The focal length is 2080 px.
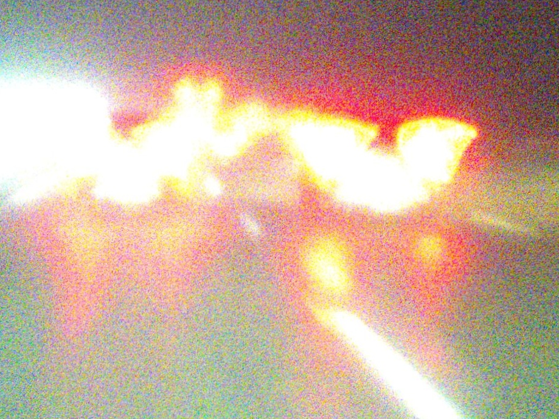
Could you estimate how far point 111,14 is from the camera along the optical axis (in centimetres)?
5369

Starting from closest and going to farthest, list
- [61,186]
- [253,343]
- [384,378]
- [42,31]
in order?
[384,378], [253,343], [61,186], [42,31]

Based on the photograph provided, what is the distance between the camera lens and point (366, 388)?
11.9 metres

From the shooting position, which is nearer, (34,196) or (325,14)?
(34,196)

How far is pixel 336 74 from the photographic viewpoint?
54190mm

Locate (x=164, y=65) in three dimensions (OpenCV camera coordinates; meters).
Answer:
(-2.98, -3.70, 53.94)

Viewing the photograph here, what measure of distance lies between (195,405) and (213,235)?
18.7 metres

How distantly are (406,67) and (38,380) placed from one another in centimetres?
4297

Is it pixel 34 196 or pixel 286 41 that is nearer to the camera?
pixel 34 196

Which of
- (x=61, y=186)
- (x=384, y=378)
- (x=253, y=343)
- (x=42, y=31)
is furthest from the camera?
(x=42, y=31)

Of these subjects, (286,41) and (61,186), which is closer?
(61,186)

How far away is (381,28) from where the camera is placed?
5424cm

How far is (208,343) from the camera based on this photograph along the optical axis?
46.2 feet

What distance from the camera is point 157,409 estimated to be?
35.8ft

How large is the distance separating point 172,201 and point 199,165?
680 mm

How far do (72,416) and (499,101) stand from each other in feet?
145

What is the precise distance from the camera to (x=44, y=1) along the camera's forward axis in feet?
176

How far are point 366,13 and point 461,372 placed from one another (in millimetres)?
42389

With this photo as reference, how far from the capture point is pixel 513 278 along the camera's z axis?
55074mm

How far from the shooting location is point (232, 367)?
13020mm

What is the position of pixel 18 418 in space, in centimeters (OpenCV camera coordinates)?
(-127, 101, 1011)

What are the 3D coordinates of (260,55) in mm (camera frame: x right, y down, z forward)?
(-505, -3987, 54091)

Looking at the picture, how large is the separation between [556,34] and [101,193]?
89.2 feet
